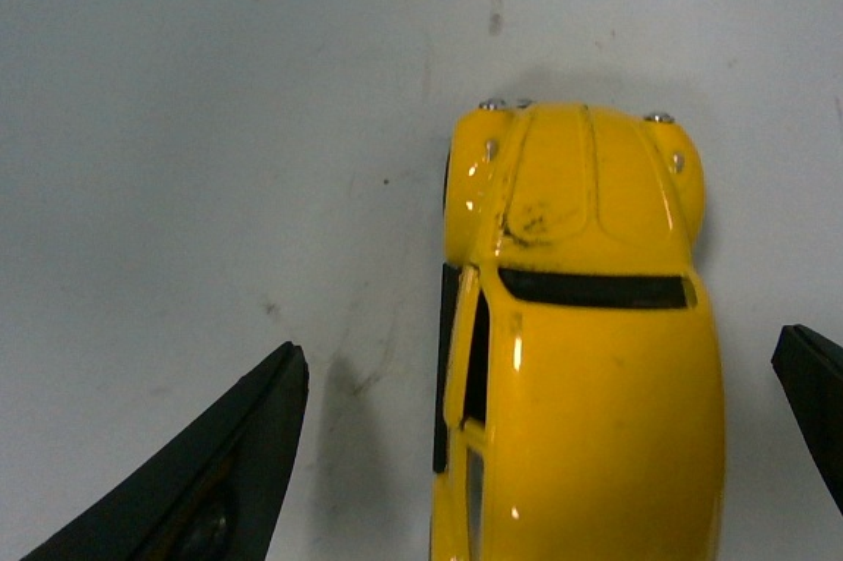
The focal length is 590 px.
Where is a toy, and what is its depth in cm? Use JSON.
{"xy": [578, 437], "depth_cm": 7.9}
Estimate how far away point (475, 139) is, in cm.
10.1
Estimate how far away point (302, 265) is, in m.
0.12
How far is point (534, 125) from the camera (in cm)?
9.9
